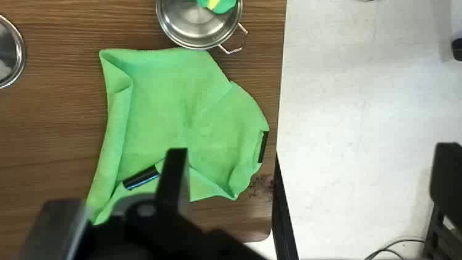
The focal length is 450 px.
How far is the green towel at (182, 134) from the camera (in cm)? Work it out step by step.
Physical size ≈ 21.7 cm
Edge pixels: (104, 136), (268, 133)
Apparent size = sqrt((268 - 104)^2 + (136 - 133)^2) = 164 px
Distance = focal length * physical size / apparent size = 450 * 21.7 / 164 = 59.5 cm
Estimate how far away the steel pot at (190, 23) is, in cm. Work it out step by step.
Physical size ≈ 10.2 cm
Edge pixels: (156, 0), (242, 9)
Apparent size = sqrt((242 - 156)^2 + (9 - 0)^2) = 86 px
Distance = focal length * physical size / apparent size = 450 * 10.2 / 86 = 53.4 cm
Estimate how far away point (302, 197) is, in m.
1.51
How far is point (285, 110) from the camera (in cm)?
138.5
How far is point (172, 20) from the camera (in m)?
0.55
